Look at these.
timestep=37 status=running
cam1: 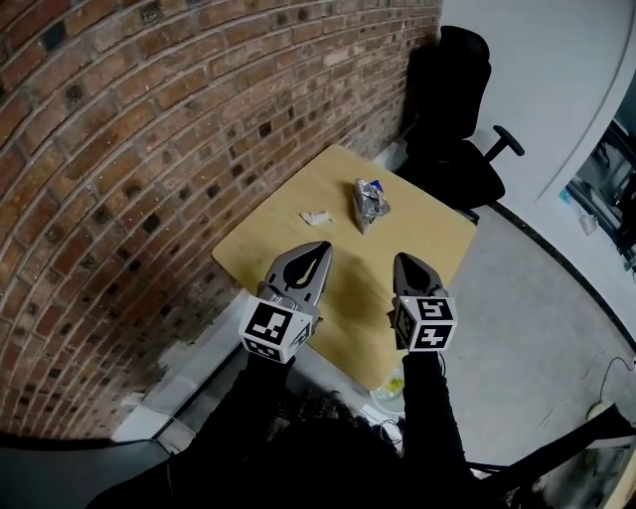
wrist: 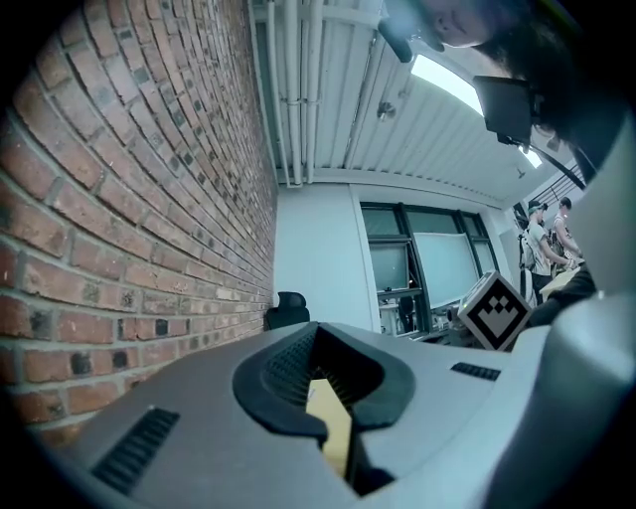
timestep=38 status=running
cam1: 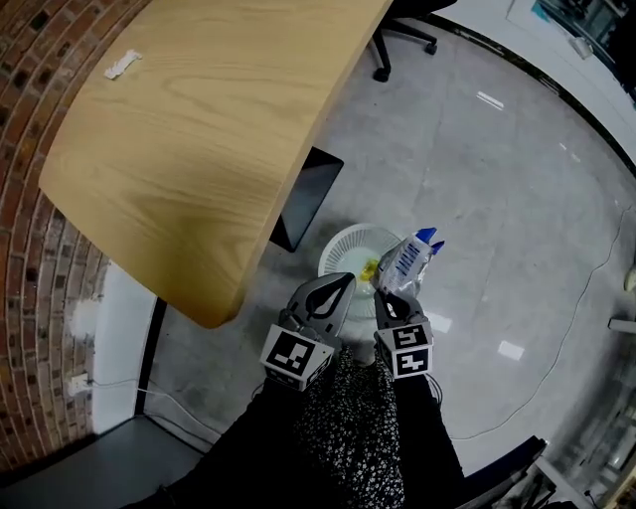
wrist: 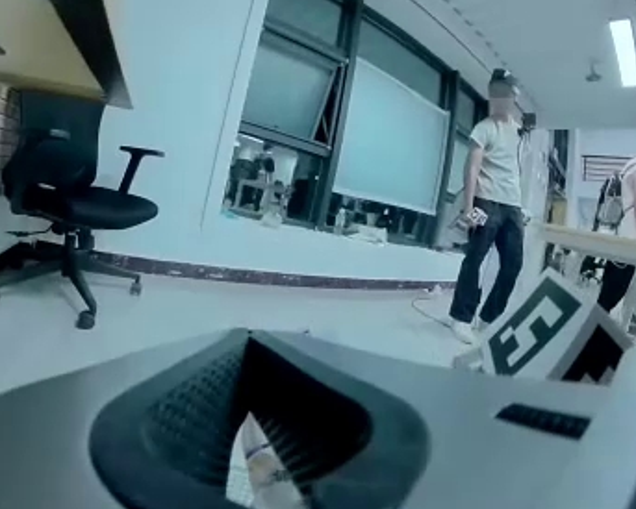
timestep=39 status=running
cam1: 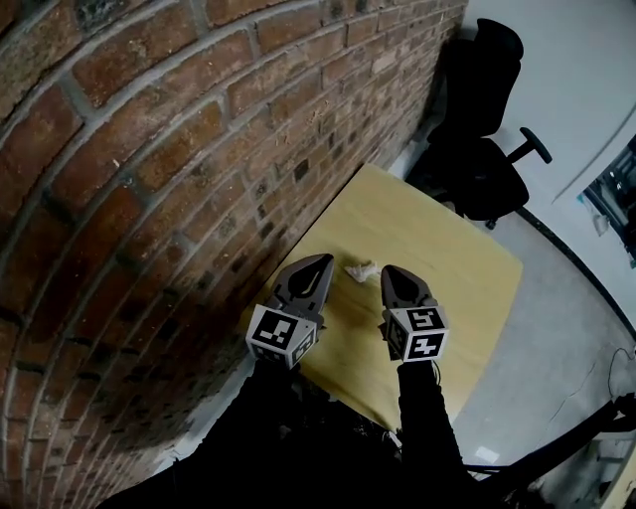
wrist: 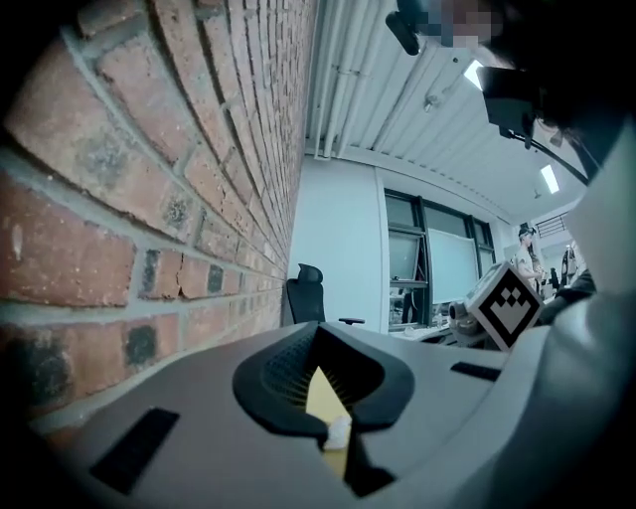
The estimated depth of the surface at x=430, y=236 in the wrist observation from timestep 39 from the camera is 7.2 feet.
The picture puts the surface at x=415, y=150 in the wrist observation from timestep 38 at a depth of 9.6 feet.
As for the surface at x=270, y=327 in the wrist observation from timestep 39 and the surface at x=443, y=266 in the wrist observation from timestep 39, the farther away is the surface at x=443, y=266 in the wrist observation from timestep 39.
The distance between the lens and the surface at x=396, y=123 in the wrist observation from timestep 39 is 4.6 feet.
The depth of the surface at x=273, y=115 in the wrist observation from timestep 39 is 1.0 feet.
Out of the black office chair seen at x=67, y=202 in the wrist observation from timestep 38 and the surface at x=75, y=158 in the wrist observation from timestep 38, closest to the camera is the black office chair seen at x=67, y=202 in the wrist observation from timestep 38.
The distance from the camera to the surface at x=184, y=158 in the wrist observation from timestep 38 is 4.4 feet.
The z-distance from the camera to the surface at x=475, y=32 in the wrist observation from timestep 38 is 8.3 feet.
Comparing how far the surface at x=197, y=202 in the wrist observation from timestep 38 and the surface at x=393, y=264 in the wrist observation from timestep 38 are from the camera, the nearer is the surface at x=197, y=202 in the wrist observation from timestep 38.
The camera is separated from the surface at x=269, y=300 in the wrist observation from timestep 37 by 4.4 feet.
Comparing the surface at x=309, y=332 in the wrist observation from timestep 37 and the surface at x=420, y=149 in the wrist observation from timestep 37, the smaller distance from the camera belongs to the surface at x=309, y=332 in the wrist observation from timestep 37.
